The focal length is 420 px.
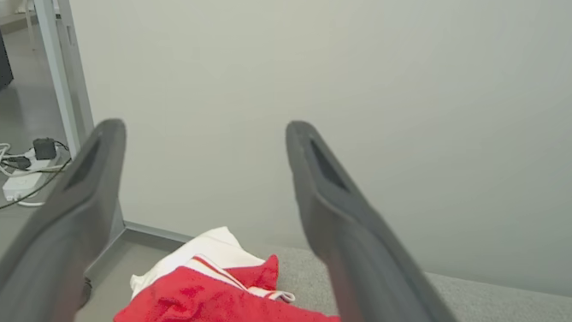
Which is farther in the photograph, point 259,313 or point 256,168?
point 256,168

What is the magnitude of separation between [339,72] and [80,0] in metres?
0.476

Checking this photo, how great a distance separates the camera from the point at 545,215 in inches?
25.60

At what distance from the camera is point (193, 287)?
0.972 feet

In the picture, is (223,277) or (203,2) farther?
(203,2)

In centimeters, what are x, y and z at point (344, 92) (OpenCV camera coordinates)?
(8.6, -10.2, 63.5)

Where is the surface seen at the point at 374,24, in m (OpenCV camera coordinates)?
(0.119, -0.185, 0.570)

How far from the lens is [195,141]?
772 mm

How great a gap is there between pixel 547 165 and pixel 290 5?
40.6 cm

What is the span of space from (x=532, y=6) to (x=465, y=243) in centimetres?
36.4

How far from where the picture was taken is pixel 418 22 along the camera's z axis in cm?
55.5

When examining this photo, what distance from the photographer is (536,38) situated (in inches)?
20.90

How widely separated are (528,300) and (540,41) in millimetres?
316

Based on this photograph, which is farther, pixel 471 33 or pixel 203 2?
pixel 203 2

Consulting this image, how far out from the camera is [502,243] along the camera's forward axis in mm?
692

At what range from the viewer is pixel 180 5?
0.630 metres

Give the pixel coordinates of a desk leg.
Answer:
(45,23)

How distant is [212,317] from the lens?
0.958 feet
